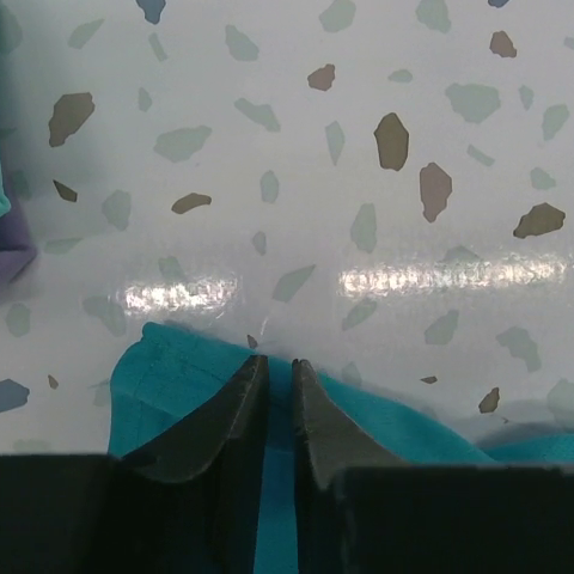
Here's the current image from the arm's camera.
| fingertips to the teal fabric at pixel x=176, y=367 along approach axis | 0.6 cm |
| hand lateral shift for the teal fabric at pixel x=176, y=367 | 3.6 cm to the left |
